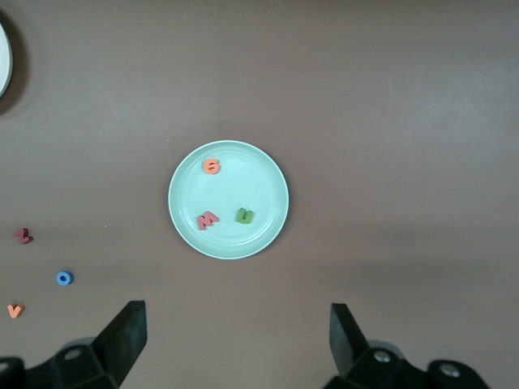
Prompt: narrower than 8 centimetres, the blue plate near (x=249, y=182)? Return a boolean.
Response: False

